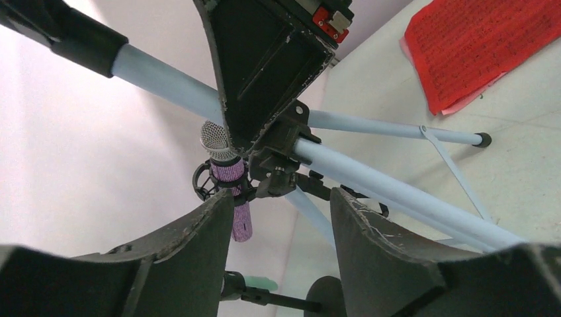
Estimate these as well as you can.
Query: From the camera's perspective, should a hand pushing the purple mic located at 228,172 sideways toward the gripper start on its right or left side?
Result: Left.
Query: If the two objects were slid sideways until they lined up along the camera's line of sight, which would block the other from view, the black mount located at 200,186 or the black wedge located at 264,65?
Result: The black wedge.
